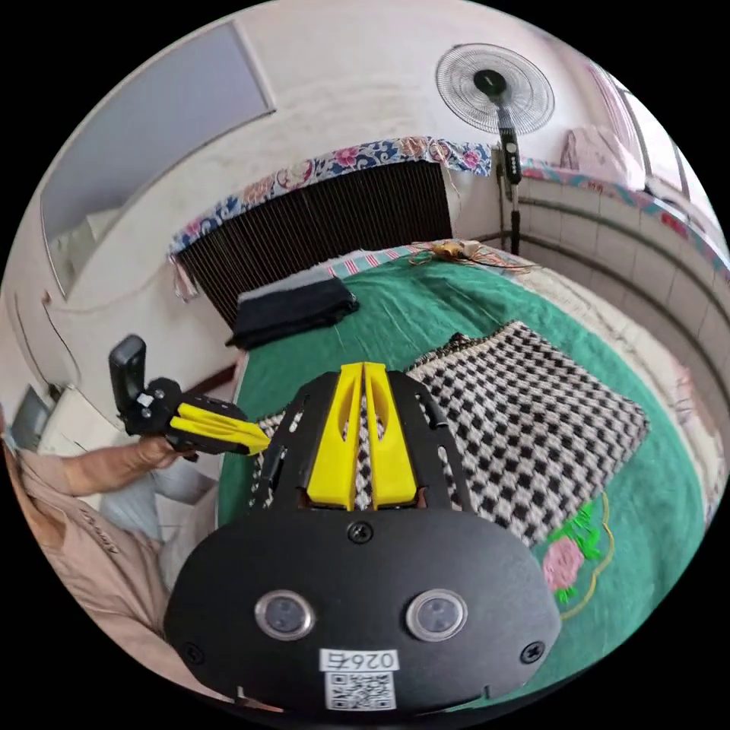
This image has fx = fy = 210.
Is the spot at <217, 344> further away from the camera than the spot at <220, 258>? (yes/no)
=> yes
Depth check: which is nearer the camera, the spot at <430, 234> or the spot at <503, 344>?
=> spot at <503, 344>
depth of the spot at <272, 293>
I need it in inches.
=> 28.0
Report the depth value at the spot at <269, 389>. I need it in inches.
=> 18.9
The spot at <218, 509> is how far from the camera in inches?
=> 11.1
